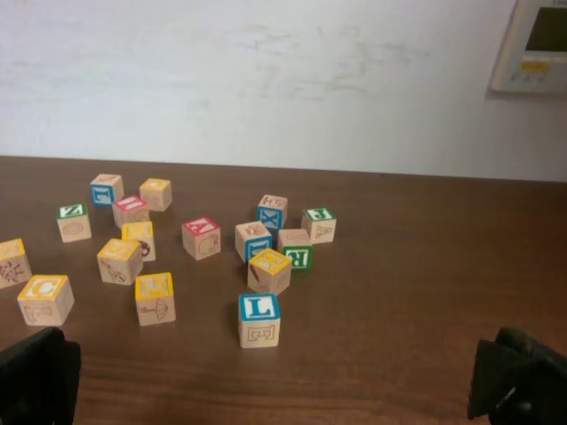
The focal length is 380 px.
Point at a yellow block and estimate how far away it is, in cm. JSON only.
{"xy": [154, 287], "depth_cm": 32.4}
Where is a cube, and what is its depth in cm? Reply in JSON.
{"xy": [258, 305], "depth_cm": 31.0}
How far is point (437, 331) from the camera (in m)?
0.335
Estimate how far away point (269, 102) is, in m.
0.587
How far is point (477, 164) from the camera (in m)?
0.630
